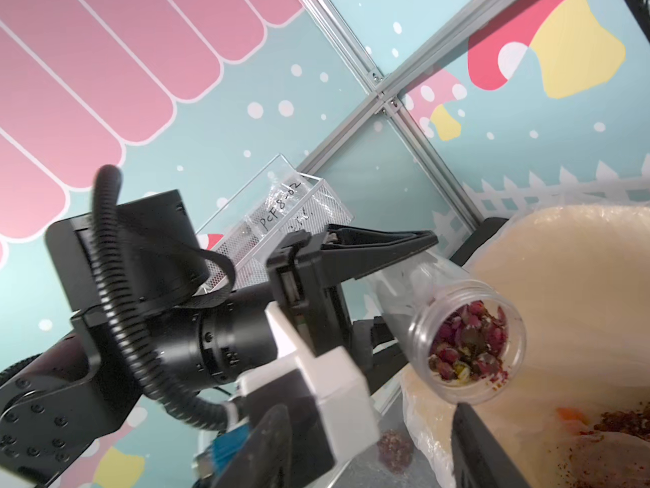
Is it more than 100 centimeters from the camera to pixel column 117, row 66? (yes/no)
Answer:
No
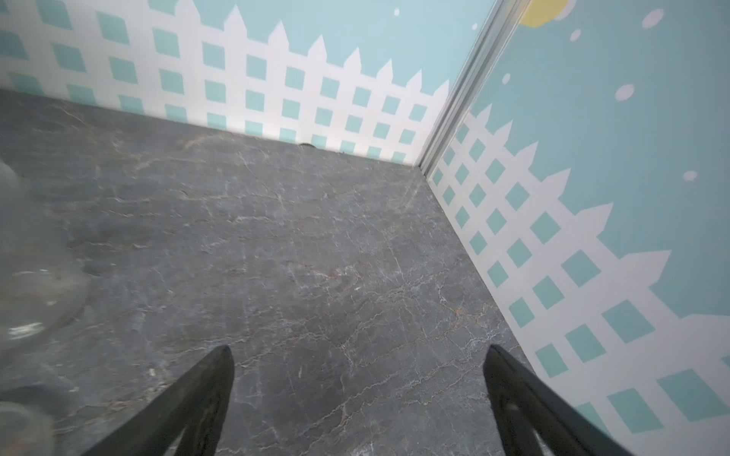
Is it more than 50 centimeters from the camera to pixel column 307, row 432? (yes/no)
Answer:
No
